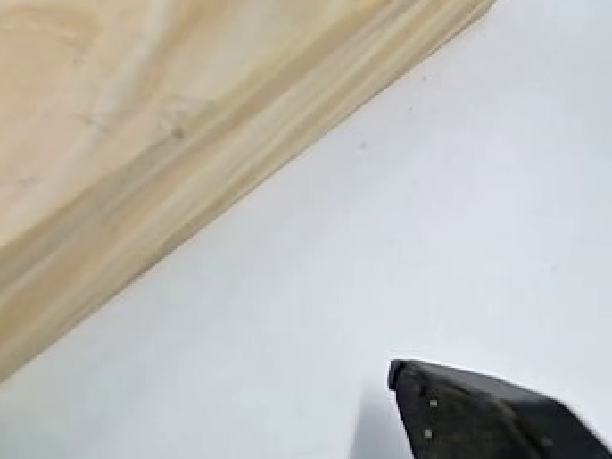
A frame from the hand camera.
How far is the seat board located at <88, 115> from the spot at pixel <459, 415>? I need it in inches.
3.5in
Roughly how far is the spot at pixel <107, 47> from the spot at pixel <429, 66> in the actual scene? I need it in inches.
4.1in
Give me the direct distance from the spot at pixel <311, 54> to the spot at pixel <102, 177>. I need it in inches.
2.5in
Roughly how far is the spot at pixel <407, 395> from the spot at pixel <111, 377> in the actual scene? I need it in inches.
2.4in
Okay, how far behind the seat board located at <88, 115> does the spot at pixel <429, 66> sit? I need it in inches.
3.2in
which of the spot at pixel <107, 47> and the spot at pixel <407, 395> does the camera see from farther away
The spot at pixel <107, 47>
